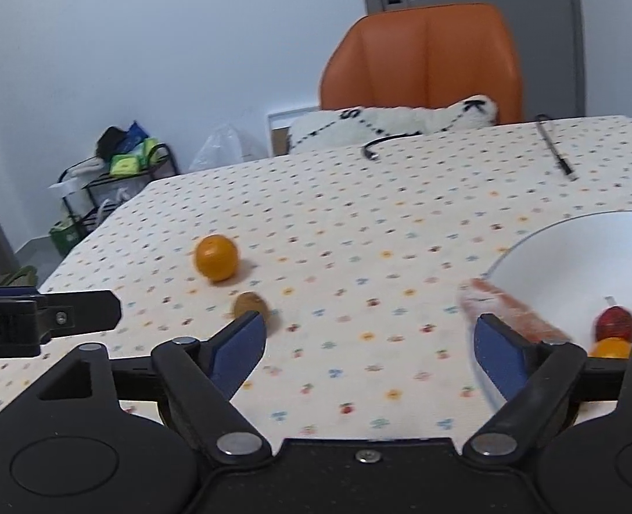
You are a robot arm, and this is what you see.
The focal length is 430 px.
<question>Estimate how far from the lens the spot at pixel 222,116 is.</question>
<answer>Roughly 1.81 meters</answer>
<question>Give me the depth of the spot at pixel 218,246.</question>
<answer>Roughly 0.34 meters</answer>
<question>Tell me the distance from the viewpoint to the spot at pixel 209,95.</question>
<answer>Roughly 1.77 meters</answer>
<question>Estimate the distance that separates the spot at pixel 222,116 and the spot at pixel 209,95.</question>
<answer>Roughly 0.11 meters</answer>
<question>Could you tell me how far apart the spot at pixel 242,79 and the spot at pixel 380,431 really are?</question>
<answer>Roughly 1.76 meters</answer>
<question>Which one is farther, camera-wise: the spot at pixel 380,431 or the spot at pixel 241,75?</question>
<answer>The spot at pixel 241,75</answer>
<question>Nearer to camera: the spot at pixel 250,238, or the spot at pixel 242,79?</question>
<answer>The spot at pixel 250,238</answer>
